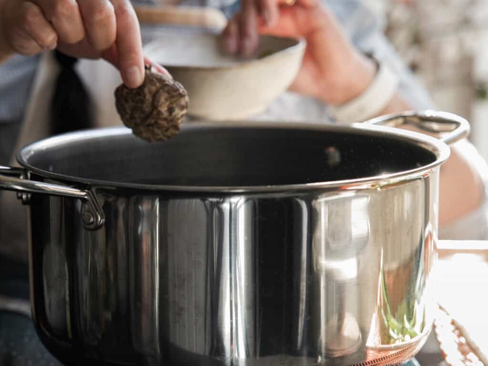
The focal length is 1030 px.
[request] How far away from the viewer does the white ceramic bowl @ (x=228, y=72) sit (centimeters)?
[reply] The depth is 76.9cm.
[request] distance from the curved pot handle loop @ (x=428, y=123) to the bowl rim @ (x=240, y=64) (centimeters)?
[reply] Roughly 19.1cm.
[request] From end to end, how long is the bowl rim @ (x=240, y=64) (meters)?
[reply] It's about 0.122m long.
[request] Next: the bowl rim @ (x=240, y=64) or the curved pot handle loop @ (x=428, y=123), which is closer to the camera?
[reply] The curved pot handle loop sits closer.
